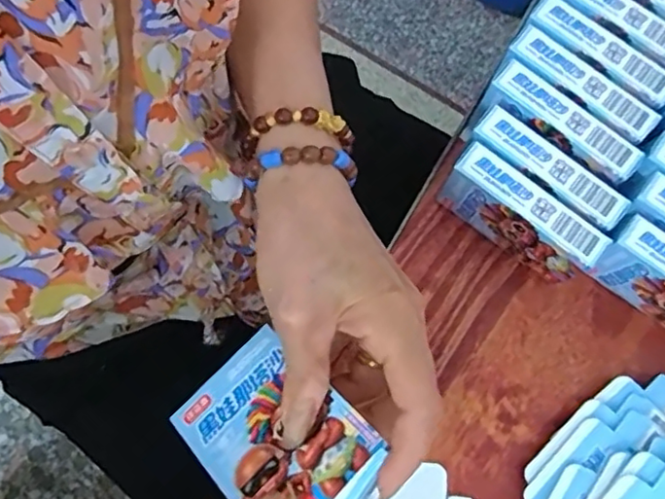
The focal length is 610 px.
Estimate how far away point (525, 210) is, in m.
0.350
